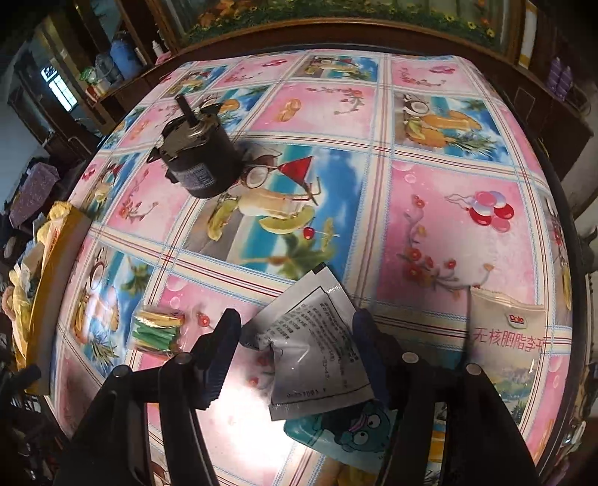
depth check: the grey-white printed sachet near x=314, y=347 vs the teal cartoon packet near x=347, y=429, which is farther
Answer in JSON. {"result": "grey-white printed sachet"}
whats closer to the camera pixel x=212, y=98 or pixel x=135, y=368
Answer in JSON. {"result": "pixel x=135, y=368"}
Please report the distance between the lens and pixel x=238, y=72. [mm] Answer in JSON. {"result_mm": 321}
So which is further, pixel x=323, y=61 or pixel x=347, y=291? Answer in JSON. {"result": "pixel x=323, y=61"}
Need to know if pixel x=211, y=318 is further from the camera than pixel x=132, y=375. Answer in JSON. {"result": true}
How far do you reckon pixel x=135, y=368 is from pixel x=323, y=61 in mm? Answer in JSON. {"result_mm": 477}
